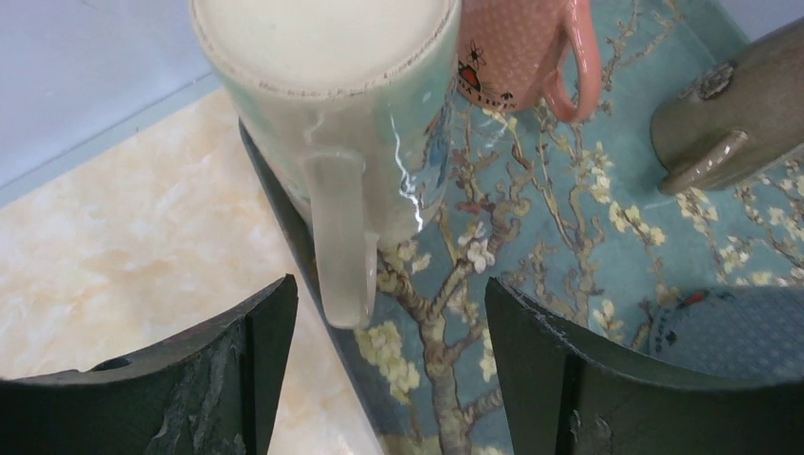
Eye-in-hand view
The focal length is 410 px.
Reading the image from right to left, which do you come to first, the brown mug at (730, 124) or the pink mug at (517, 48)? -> the brown mug
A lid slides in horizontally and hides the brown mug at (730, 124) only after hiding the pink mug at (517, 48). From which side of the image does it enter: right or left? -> left
